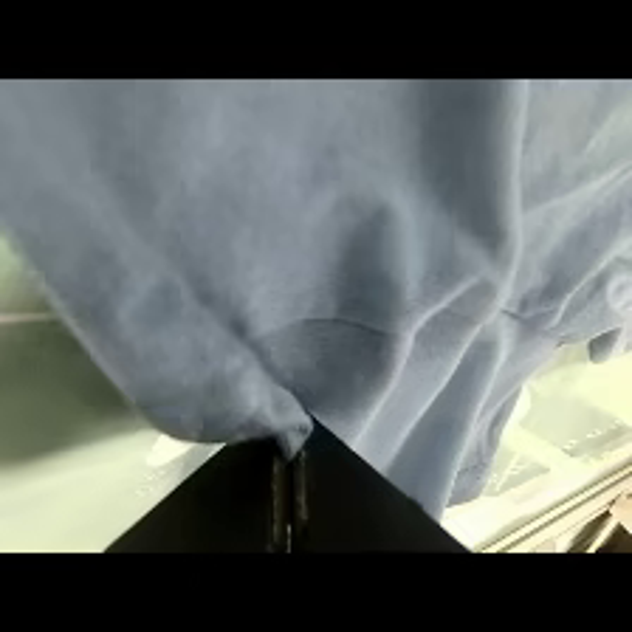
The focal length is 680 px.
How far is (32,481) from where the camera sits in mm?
137

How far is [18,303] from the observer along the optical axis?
0.366 feet

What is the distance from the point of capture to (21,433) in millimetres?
128

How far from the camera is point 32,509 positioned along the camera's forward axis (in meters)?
0.142
